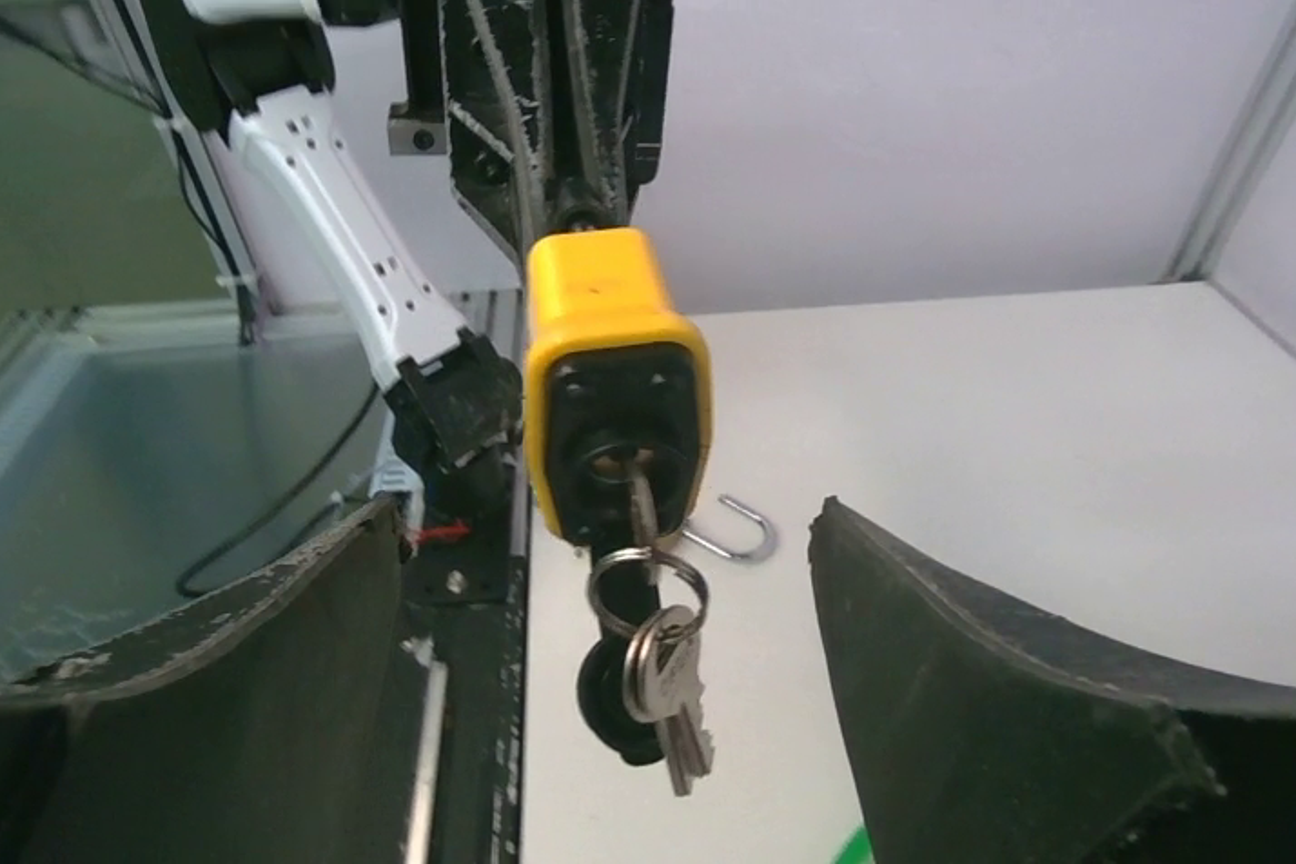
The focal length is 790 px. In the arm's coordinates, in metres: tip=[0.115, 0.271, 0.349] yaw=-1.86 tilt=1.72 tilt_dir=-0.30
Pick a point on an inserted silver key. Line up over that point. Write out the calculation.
Inserted silver key: pixel (639, 489)
Spot straight below the gripper: below the image
Error right in the image ≈ 0.006 m
Error up in the image ≈ -0.018 m (as if seen from straight overhead; perspective puts the point's pixel above the landing spot)
Image right, in the arm's axes = (cos(yaw), sin(yaw)) = (cos(-1.86), sin(-1.86)) = (-0.285, -0.958)
Image up, in the arm's axes = (-sin(yaw), cos(yaw)) = (0.958, -0.285)
Move = error right × image right + error up × image up = 0.006 × (-0.285, -0.958) + (-0.018) × (0.958, -0.285) = (-0.019, -0.001) m
Target = tip + move = (0.115, 0.271) + (-0.019, -0.001) = (0.096, 0.270) m
Distance to move = √((-0.019)² + (-0.001)²) = 0.019 m
Lined up before the move (within 0.02 m)? 0.019 < 0.02, so yes
